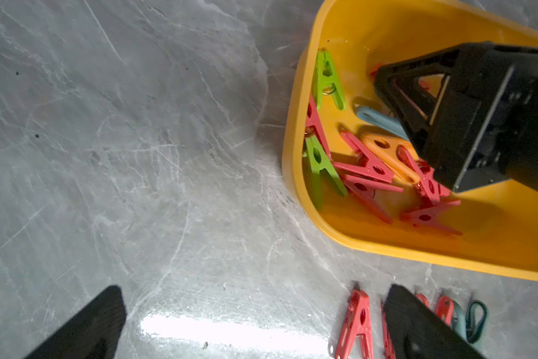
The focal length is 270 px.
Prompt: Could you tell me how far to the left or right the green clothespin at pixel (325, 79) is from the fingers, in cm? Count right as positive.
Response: 5.4

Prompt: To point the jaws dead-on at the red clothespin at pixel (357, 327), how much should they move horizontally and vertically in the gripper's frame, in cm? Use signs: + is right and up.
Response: (7.7, -13.0)

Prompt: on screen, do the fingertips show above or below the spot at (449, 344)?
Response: above

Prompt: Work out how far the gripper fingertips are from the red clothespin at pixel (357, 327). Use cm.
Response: 16.7

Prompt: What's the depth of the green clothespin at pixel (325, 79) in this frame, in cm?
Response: 22.5

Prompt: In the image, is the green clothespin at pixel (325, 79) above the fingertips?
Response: yes

